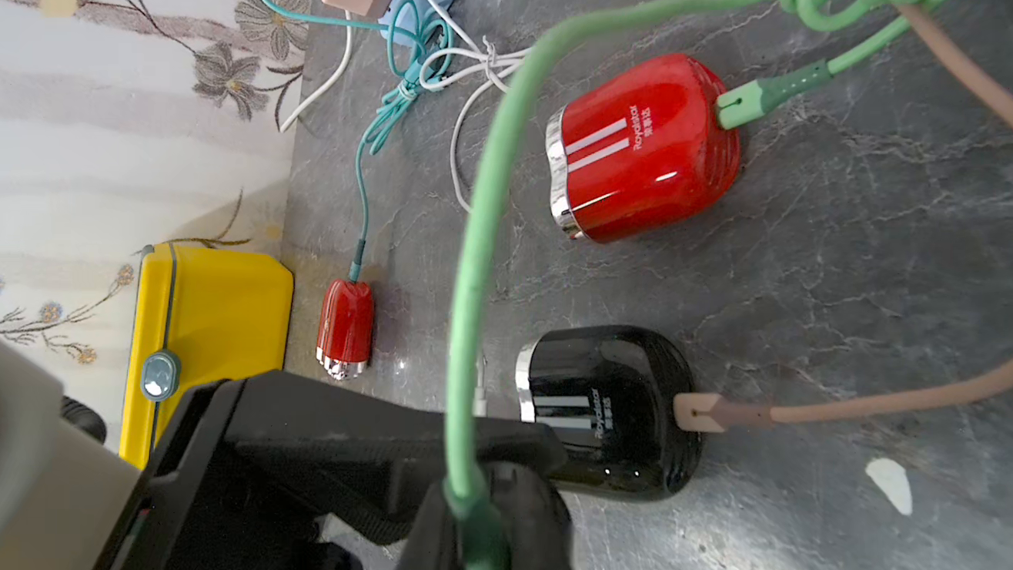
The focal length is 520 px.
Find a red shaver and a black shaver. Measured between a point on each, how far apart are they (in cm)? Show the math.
Red shaver: at (640, 152), depth: about 16.9 cm
Black shaver: at (599, 380), depth: about 17.6 cm
Offset in the image plane: about 7.2 cm
Depth offset = 17.6 - 16.9 = 0.7 cm
Distance = sqrt(offset in the image plane^2 + depth offset^2) = sqrt(7.2^2 + 0.7^2) = 7.2 cm
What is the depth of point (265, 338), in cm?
60.9
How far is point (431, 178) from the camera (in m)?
0.362
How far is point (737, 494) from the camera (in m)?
0.166
